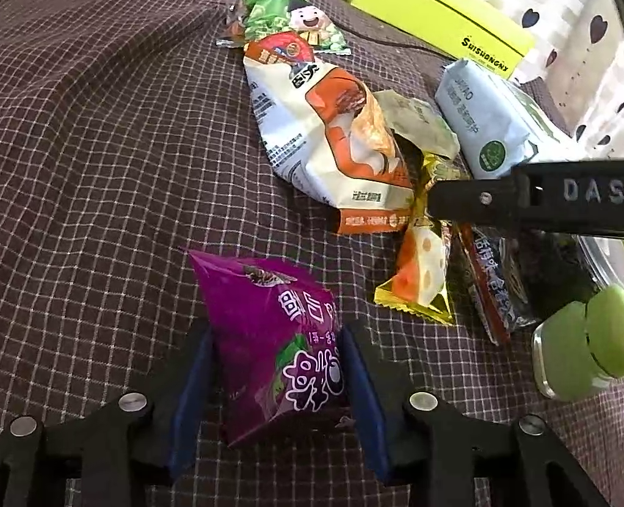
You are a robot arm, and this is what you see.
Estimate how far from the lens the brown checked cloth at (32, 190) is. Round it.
around 12 centimeters

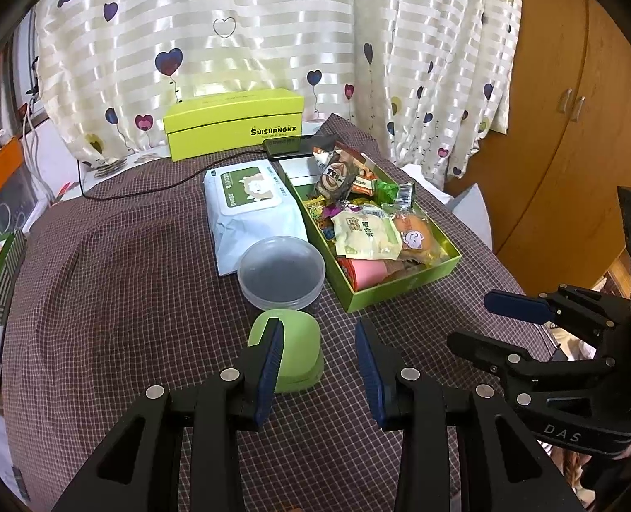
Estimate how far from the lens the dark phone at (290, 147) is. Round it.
around 46 centimeters

